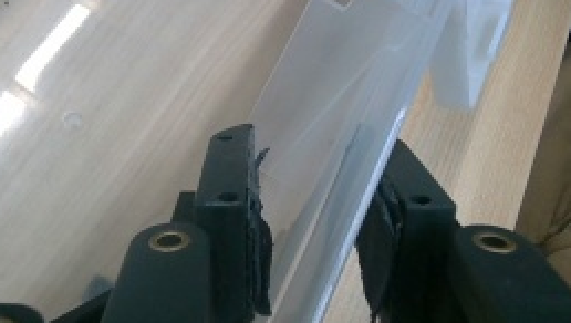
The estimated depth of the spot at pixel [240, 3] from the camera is 20.3 cm.
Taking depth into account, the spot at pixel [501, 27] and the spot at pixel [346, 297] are 10.8 cm apart.
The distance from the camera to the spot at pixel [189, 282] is 6.5 cm.
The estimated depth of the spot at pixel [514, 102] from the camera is 22.8 cm.
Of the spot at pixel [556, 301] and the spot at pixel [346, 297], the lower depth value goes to the spot at pixel [556, 301].
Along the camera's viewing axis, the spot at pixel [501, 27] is 16.6 cm out.
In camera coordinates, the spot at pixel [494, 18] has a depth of 16.0 cm.
